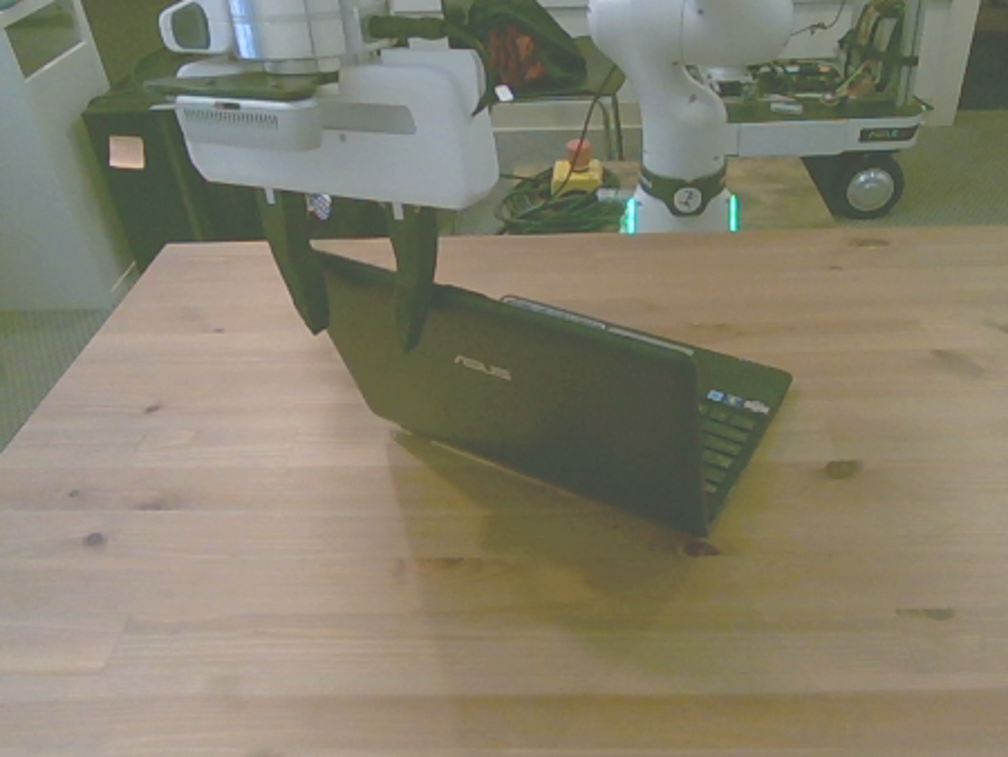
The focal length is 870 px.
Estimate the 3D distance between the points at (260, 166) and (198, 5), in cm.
9.2
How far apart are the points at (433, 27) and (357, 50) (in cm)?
4.3
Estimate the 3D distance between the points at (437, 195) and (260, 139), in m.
0.118
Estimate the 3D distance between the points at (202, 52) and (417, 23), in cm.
12.4
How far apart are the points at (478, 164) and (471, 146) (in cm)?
1.1
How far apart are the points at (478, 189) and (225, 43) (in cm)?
14.9
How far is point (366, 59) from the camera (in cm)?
44.1
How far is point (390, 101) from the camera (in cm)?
44.4
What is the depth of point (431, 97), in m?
0.429
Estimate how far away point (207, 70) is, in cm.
47.5
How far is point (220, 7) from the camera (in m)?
0.438
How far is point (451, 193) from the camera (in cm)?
44.7
